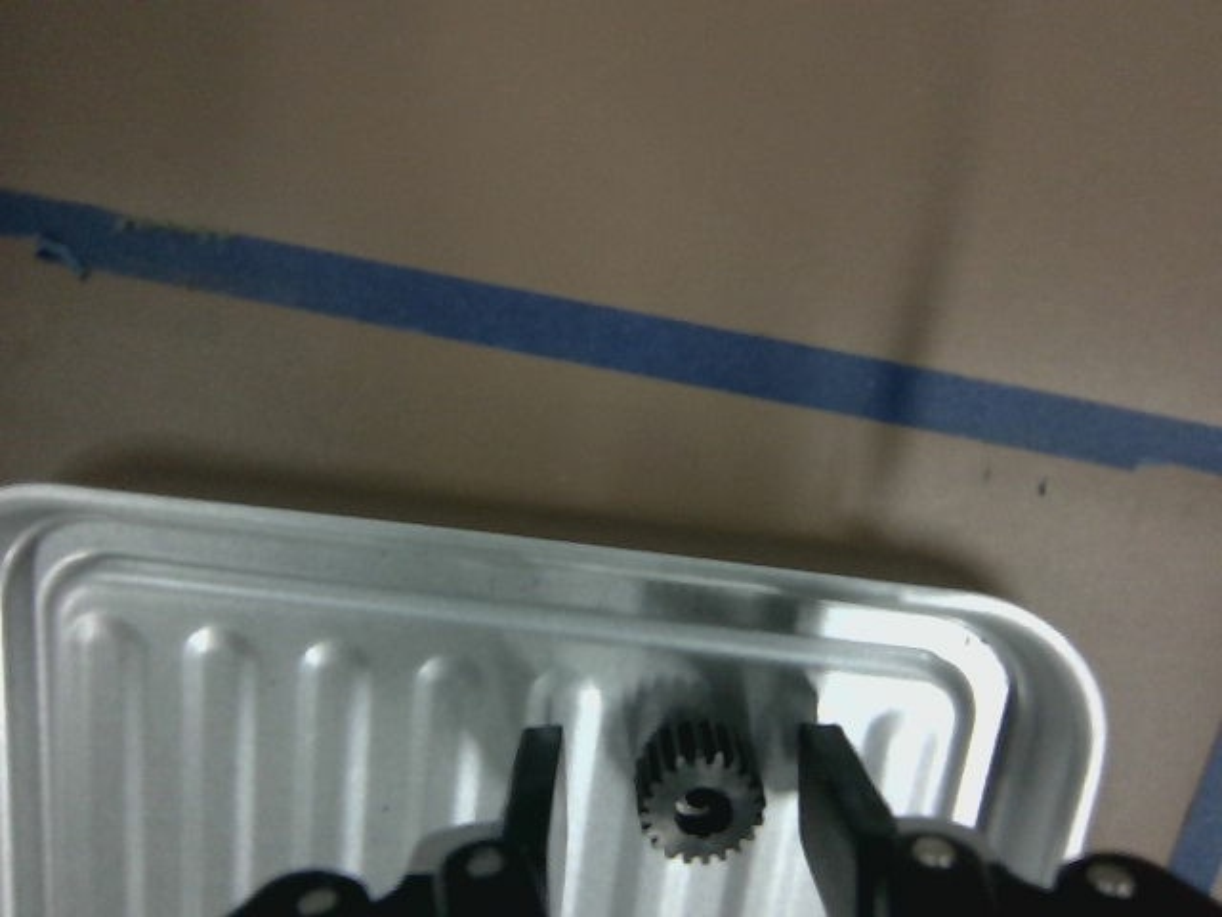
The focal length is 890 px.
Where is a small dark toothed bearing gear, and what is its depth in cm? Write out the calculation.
Pixel: (697, 778)
Endpoints: (684, 720), (712, 857)
Span in the image = √((712 - 684)² + (857 - 720)²) = 140 px
Real span ≈ 2.2 cm
Distance from the camera = focal length × real span / span in the image = 890 × 2.2 / 140 = 14.0 cm
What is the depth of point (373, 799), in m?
0.162
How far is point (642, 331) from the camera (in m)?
0.147
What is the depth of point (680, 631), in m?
0.155
